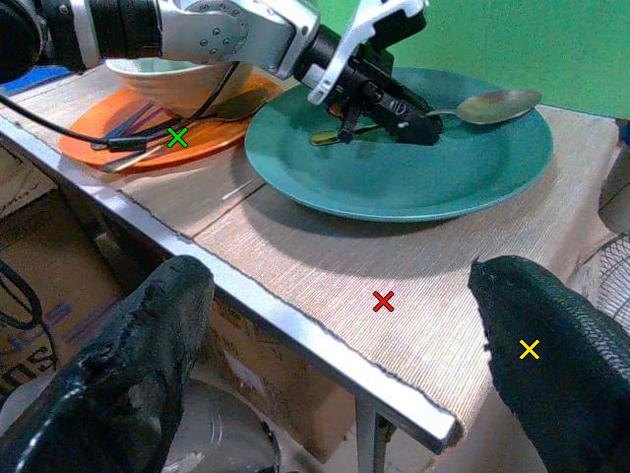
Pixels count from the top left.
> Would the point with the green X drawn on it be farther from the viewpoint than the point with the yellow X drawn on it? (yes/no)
Yes.
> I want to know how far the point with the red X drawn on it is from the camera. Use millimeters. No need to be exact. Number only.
236
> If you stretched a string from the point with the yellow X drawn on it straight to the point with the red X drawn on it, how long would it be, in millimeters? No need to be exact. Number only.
160
